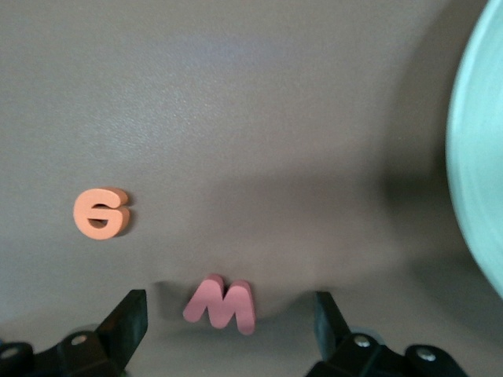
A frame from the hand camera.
Do you know how far the fingertips are from the blue plate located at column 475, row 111 in centimetres? Roughly is fine. Digits only.
=> 14
